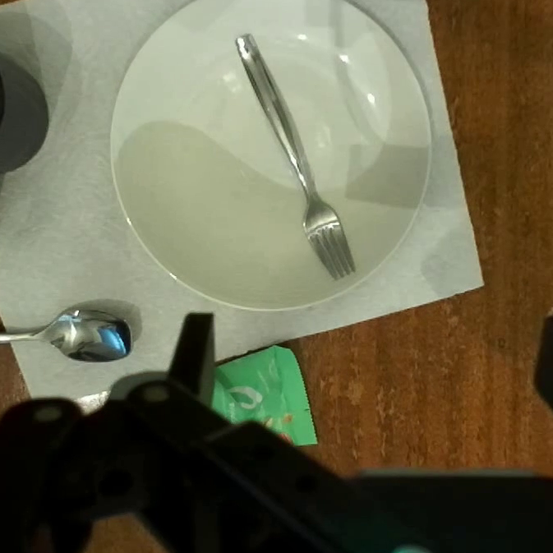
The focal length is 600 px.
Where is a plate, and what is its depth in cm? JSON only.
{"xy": [209, 194], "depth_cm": 43.2}
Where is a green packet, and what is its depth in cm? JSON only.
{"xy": [260, 391], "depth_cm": 43.9}
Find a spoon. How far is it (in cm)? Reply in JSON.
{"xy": [89, 334], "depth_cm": 41.9}
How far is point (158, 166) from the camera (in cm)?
42.1
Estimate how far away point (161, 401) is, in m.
0.113
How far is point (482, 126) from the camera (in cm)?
44.9
